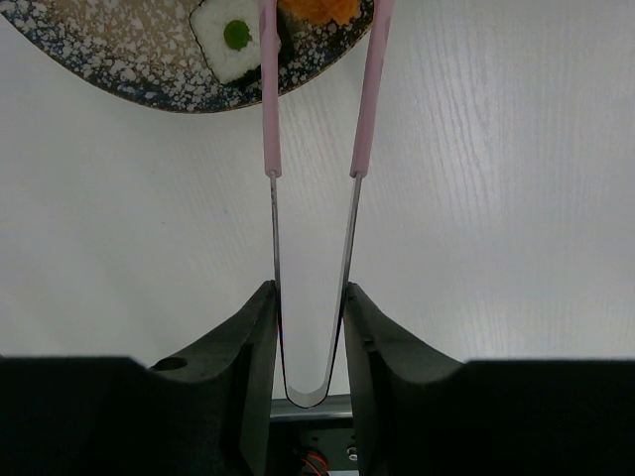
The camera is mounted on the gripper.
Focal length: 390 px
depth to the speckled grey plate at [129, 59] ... 0.225m
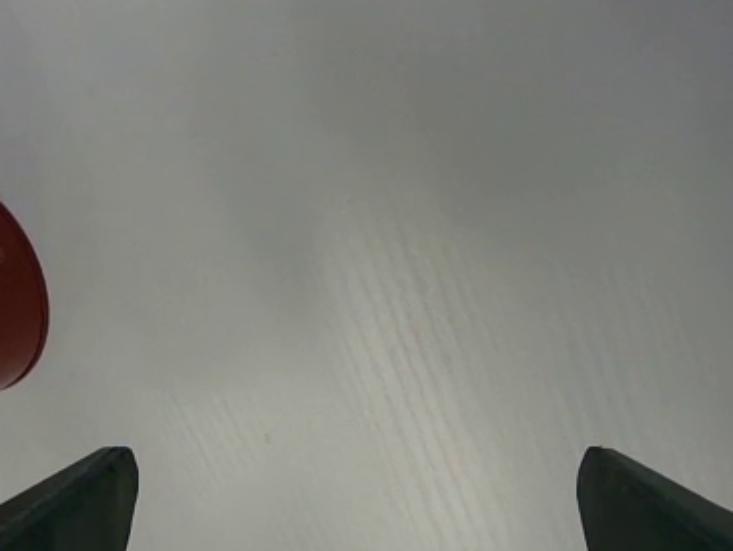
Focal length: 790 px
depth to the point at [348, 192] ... 0.233m
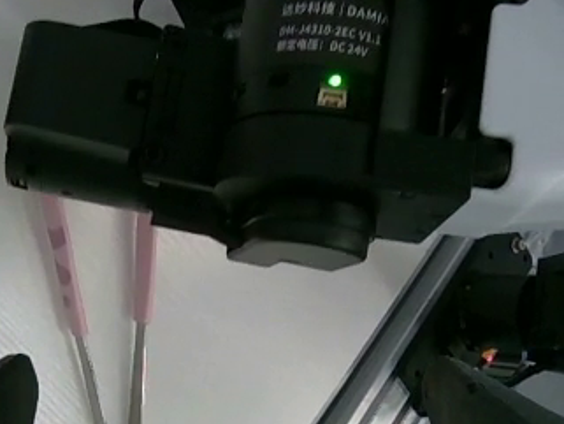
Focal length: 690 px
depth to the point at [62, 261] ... 0.370m
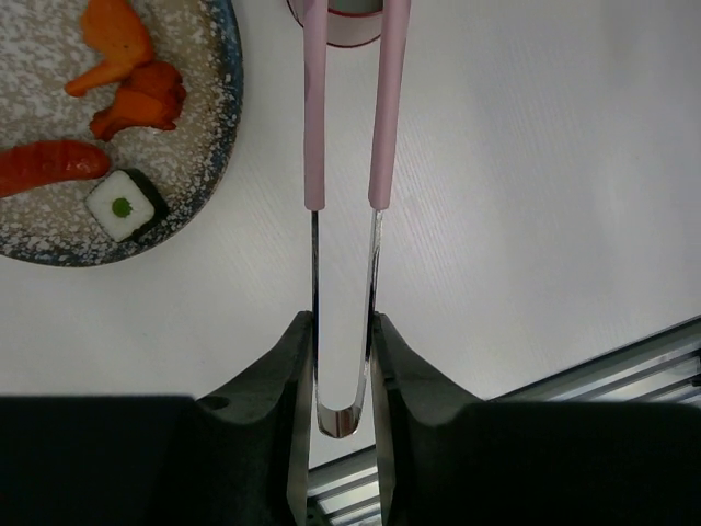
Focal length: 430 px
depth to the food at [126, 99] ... 0.273m
